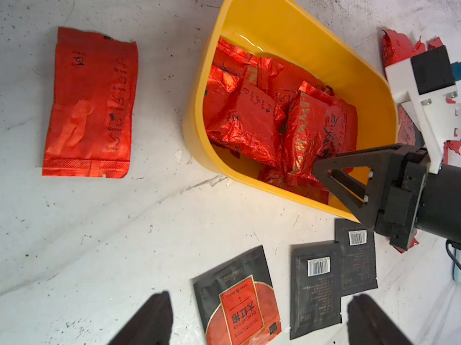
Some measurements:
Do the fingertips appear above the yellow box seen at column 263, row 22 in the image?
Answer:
No.
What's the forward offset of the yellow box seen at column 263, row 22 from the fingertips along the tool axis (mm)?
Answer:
Something like 235 millimetres.
